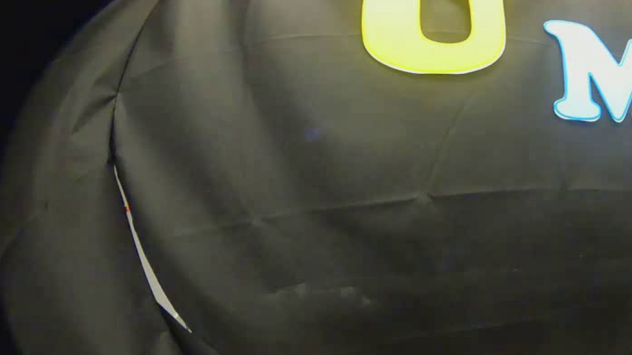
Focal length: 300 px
Q: Checking: how far is the black cloth wall located at [421, 226] from the spot at [562, 336] (meters)?
A: Around 0.525 meters, point to point.
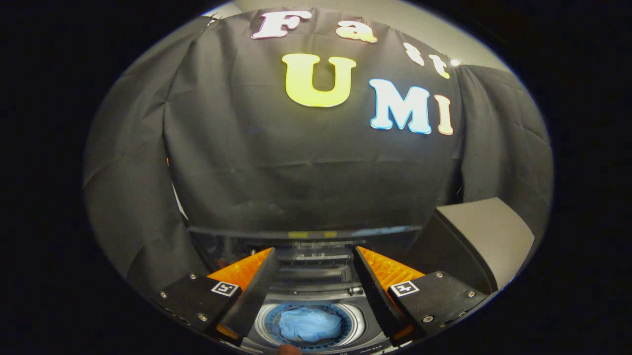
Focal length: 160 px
Q: Checking: how far is the spot at [255, 139] from the spot at [246, 199] (meters)?
A: Around 0.290 meters, point to point.
